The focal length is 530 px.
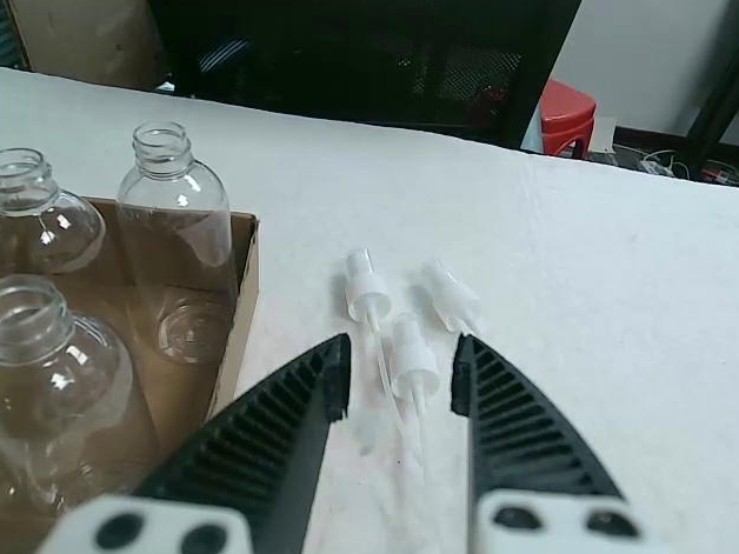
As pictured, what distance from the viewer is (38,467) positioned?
0.646 ft

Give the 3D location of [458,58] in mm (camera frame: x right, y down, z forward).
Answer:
(101, -250, 611)

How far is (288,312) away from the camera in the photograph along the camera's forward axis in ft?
1.02

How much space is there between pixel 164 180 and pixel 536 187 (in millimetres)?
334

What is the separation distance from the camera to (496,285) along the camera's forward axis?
13.90 inches

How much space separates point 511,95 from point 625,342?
386 mm

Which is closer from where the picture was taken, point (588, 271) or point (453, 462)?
point (453, 462)

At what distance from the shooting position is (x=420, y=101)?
0.66 metres

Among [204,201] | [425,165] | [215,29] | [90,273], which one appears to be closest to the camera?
[204,201]

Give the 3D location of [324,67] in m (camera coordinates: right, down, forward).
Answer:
(-0.055, -0.255, 0.648)

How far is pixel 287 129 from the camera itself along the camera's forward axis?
0.48 metres

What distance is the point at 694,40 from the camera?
167.8 centimetres

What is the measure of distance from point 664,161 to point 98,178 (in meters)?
1.94

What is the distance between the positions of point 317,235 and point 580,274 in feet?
0.61

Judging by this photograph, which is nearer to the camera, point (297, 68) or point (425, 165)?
point (425, 165)

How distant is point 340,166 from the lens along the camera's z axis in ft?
1.45

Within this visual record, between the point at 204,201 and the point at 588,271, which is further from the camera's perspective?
the point at 588,271

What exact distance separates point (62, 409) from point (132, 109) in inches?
13.94

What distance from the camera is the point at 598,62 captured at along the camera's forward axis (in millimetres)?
1752

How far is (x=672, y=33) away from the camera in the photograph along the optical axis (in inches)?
65.85

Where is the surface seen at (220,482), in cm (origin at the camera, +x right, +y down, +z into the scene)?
(-2.4, 3.3, 8.6)

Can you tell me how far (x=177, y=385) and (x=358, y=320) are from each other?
0.10 metres

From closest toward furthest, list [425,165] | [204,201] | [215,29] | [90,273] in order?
[204,201] < [90,273] < [425,165] < [215,29]
